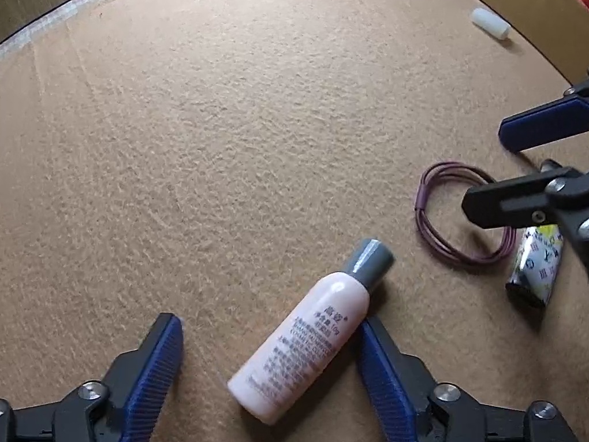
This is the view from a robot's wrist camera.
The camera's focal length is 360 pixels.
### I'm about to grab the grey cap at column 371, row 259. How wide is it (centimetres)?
1.3 centimetres

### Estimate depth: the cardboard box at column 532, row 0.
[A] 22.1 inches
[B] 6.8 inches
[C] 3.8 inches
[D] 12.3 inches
[B] 6.8 inches

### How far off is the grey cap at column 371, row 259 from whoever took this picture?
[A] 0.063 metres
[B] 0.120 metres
[B] 0.120 metres

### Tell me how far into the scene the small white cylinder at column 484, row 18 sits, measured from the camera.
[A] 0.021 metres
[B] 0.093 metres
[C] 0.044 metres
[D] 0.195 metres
[D] 0.195 metres

